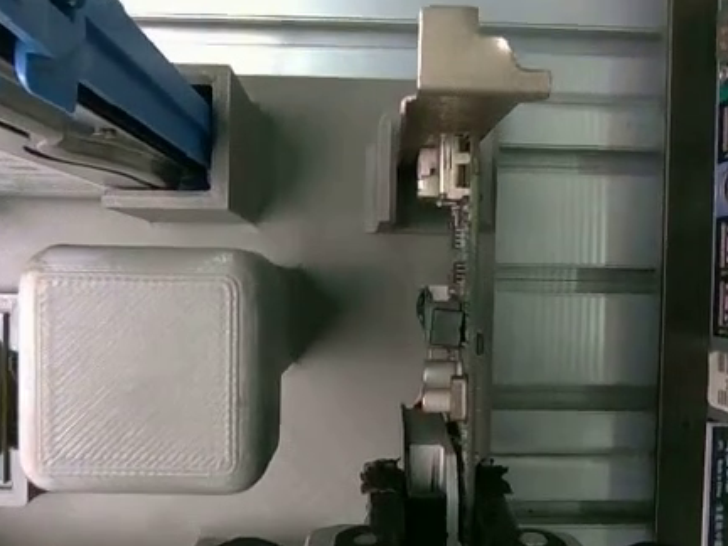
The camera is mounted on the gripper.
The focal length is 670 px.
Is the surface at (462, 24) or the surface at (21, 155) the nearer one?
Answer:
surface at (462, 24)
Estimate the real-world distance between the surface at (2, 508) and the blue caddy at (51, 36). [cm] Number only.
Answer:
18.3
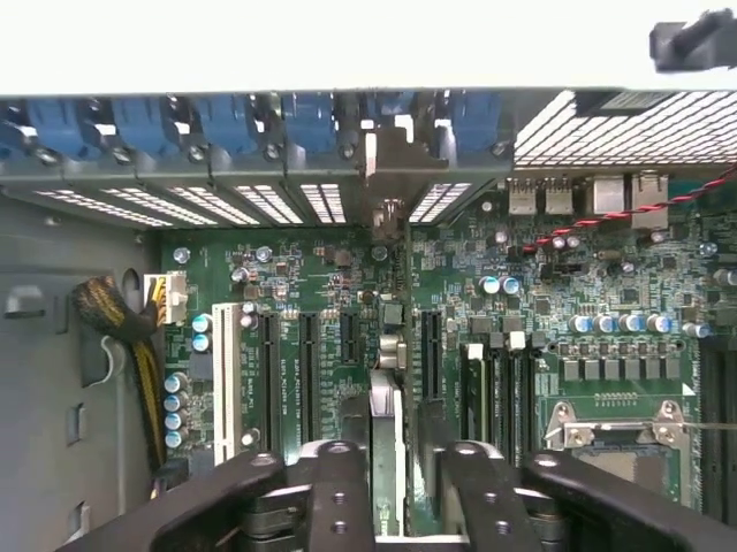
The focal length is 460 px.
Is the surface at (190, 468) or the surface at (548, 473) the nearer one?
Answer:
surface at (548, 473)
Estimate the real-world distance between the green motherboard at (553, 289) and the surface at (36, 252). [cm] Number only.
Answer:
22.3
